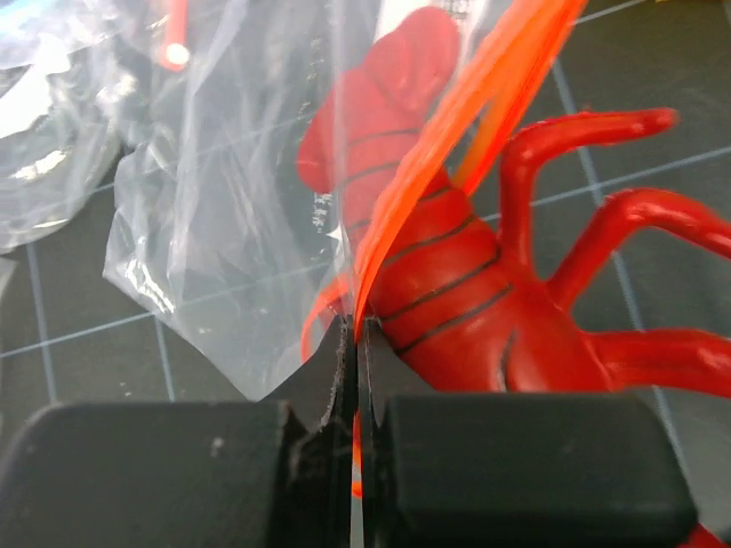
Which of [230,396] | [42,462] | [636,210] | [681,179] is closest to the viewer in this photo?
[42,462]

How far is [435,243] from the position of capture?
129 millimetres

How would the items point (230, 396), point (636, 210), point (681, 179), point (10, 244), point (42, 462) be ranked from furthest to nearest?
1. point (10, 244)
2. point (230, 396)
3. point (681, 179)
4. point (636, 210)
5. point (42, 462)

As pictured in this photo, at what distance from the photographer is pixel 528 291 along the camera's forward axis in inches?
4.95

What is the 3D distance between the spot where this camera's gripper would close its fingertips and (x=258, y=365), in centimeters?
18.8

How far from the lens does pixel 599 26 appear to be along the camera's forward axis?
28.3cm

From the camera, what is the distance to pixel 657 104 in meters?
0.273

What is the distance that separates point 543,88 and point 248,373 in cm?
27.6

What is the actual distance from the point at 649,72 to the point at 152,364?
1.280ft

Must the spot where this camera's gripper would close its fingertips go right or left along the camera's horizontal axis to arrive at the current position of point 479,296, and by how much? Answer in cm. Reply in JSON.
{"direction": "right", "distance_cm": 3.4}

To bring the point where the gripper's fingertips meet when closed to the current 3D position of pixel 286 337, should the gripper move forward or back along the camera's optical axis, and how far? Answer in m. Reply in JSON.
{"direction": "forward", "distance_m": 0.166}

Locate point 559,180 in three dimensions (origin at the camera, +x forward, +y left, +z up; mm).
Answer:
(281, -121, 60)

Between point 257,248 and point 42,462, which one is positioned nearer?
point 42,462

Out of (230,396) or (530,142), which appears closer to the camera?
(530,142)

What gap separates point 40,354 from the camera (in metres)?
0.353

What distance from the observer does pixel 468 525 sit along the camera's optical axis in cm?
2.9

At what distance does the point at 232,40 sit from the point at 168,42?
0.158 feet

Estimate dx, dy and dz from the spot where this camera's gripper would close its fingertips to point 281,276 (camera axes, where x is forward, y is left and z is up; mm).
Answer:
(170, 57, 18)

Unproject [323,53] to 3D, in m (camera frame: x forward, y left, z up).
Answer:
(0.313, 0.030, 0.157)

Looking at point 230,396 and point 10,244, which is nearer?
point 230,396

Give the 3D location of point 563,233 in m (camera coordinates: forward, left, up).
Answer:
(0.279, -0.123, 0.027)

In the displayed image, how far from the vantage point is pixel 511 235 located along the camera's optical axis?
129 mm

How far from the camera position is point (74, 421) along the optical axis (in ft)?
0.110

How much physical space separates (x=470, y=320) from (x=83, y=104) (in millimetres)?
354

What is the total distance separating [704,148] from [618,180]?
0.166 feet

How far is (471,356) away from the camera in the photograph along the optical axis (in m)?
0.120
